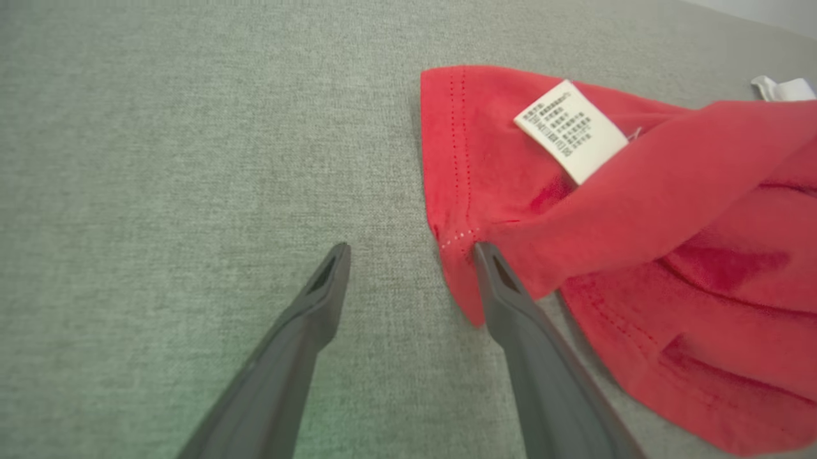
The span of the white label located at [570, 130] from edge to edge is 3 cm.
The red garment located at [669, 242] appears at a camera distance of 10 cm.
